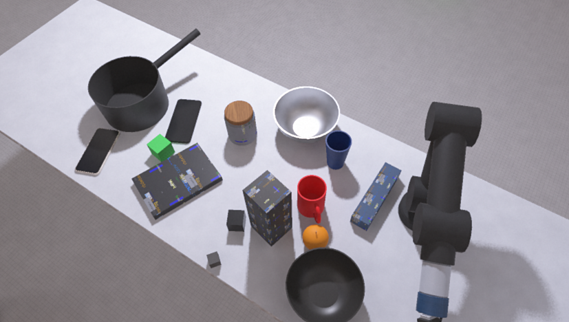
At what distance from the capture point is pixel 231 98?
1252 mm

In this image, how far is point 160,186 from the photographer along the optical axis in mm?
1066

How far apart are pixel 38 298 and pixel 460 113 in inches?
75.26

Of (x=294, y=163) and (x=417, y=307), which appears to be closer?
(x=417, y=307)

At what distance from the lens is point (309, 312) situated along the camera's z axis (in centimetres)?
89.3

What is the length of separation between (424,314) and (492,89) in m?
2.050

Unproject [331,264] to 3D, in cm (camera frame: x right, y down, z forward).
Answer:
(11.0, 24.2, 94.3)

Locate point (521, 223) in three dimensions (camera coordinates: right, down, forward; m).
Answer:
(0.594, 0.157, 1.006)

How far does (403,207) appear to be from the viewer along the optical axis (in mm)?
1000

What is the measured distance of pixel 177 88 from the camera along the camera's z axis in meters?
1.279

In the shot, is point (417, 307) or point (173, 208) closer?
point (417, 307)

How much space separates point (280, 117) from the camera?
116.3 cm

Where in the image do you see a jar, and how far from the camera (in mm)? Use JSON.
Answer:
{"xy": [240, 122], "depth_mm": 1064}

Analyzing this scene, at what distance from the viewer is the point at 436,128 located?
82.7 centimetres

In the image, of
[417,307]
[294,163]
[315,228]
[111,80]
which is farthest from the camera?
[111,80]

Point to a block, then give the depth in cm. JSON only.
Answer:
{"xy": [236, 220], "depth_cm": 98.6}

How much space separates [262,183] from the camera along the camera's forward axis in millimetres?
866

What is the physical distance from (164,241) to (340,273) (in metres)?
0.439

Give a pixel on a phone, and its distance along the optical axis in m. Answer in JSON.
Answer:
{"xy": [183, 121], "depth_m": 1.196}

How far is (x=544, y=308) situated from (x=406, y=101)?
5.380 feet

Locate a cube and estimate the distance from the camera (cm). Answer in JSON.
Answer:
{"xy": [213, 259], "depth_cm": 95.0}
